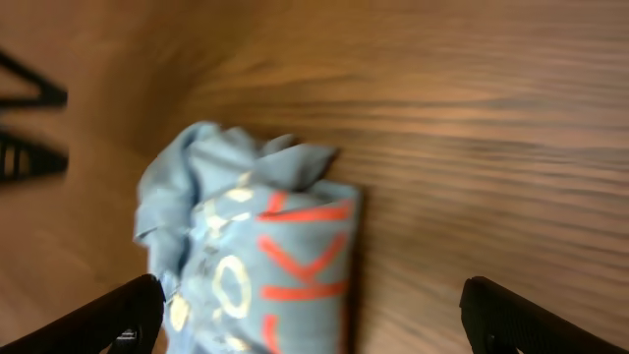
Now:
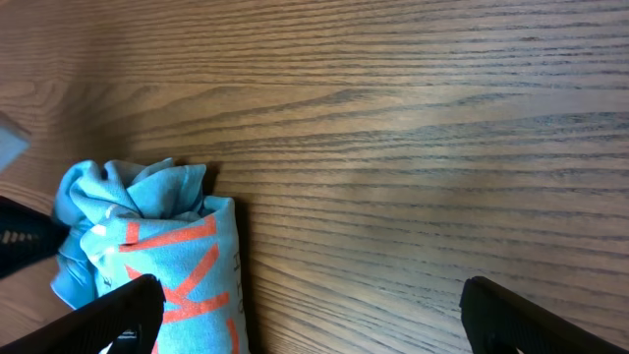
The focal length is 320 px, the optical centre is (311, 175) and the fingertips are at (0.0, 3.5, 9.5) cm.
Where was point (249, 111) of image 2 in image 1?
[384, 103]
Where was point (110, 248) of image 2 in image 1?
[245, 214]
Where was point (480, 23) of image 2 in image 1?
out of view
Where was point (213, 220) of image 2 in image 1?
[348, 205]
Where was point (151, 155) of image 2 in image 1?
[260, 130]
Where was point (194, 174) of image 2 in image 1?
[321, 155]
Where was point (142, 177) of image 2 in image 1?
[272, 149]
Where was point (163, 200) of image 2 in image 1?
[296, 175]
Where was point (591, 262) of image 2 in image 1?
out of view
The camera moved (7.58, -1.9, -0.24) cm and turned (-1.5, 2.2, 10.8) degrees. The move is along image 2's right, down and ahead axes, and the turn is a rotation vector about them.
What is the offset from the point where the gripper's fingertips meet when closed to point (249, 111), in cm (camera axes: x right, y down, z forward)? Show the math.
Same point in image 1: (384, 103)
Lens distortion: small
Without the rotation = (384, 103) rotated by (1.5, -2.2, -10.8) degrees = (356, 83)
Shift in x = 356 - 249 = 107 px
Pixels from centre = 356 - 311 = 45 px
Depth = (focal length · move right - pixels from centre · move ahead) / shift = (320 · 7.58 - 45 · (-0.24)) / 107 = (2425.6 - (-10.8)) / 107 = 2436.4 / 107 = 22.8 cm
Right of the camera = (x - centre x) · depth / focal length = (249 - 311) · 22.8 / 320 = -4.4 cm
Down from the camera = (y - centre y) · depth / focal length = (111 - 175) · 22.8 / 320 = -4.6 cm
Offset = (right, down, depth) - fingertips = (-4.4, -4.6, 22.8) - (0.0, 3.5, 9.5) = (-4.4, -8.1, 13.3) cm
Between the fingers? no
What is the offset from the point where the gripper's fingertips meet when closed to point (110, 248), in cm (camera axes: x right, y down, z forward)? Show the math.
Same point in image 1: (245, 214)
Lens distortion: small
Without the rotation = (245, 214) rotated by (1.5, -2.2, -10.8) degrees = (240, 219)
Shift in x = 240 - 110 = 130 px
Pixels from centre = 240 - 311 = -71 px
Depth = (focal length · move right - pixels from centre · move ahead) / shift = (320 · 7.58 - (-71) · (-0.24)) / 130 = (2425.6 - 17.04) / 130 = 2408.56 / 130 = 18.5 cm
Right of the camera ≈ -11.8 cm
Down from the camera ≈ 4.2 cm
Offset = (right, down, depth) - fingertips = (-11.8, 4.2, 18.5) - (0.0, 3.5, 9.5) = (-11.8, 0.7, 9.0) cm
Between the fingers? no
